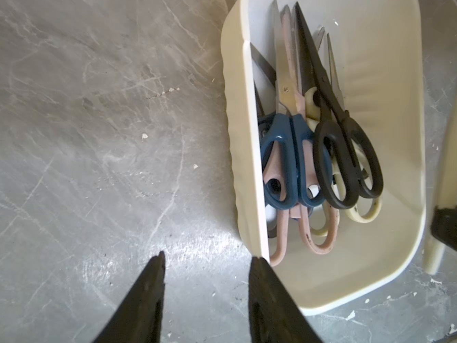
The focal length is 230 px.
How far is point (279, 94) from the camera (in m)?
0.194
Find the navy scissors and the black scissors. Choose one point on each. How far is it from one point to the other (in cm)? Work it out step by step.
Navy scissors: pixel (285, 144), depth ≈ 18.4 cm
Black scissors: pixel (336, 134), depth ≈ 19.4 cm
Difference across the image ≈ 4.7 cm
Depth difference = 19.4 - 18.4 = 1.0 cm
Total distance = √(difference across the image² + depth difference²) = √(4.7² + 1.0²) = 4.8 cm
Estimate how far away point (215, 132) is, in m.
0.204
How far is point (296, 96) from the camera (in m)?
0.195
